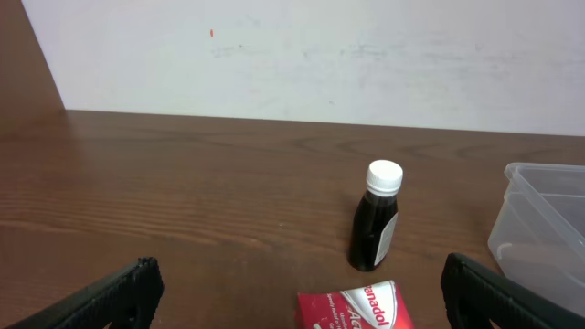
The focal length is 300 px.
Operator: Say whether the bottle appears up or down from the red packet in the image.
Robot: up
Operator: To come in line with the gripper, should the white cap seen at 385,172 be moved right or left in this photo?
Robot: left
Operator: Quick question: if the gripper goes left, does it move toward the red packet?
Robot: no
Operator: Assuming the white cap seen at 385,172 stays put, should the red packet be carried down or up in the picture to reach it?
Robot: up
